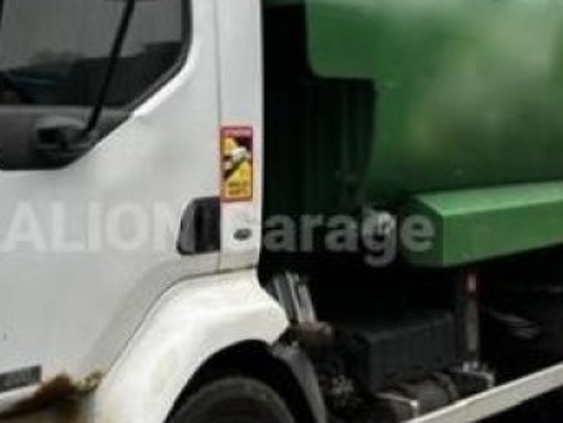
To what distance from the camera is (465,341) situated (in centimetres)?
527

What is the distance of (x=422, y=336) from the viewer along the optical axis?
488 cm

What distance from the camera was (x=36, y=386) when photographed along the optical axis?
2855 mm

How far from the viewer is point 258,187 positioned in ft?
11.9

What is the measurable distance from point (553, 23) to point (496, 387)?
1.75 m

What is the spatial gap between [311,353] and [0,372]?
5.35 ft

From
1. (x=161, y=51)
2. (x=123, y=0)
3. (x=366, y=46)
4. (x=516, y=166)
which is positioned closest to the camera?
(x=123, y=0)

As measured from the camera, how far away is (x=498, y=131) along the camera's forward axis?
189 inches

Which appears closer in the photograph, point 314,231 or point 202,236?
point 202,236

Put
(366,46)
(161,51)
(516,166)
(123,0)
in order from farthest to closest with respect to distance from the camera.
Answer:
(516,166) > (366,46) > (161,51) > (123,0)

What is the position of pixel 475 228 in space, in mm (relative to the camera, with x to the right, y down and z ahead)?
(800, 73, 4625)

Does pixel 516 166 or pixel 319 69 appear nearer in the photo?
pixel 319 69

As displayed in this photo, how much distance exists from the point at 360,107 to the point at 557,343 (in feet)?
8.04

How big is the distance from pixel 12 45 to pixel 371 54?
59.7 inches

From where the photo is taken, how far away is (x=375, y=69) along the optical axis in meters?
3.92

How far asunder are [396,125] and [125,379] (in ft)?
5.15

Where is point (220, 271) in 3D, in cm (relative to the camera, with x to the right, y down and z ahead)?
(-20, 20, 349)

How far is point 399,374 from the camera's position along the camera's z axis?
15.5 ft

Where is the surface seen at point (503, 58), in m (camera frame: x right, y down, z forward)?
(0.94, -0.66, 4.79)

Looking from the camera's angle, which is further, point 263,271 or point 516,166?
point 516,166

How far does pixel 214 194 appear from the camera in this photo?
3.40 meters

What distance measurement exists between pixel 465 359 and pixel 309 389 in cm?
168

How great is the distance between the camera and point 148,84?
3.19 m
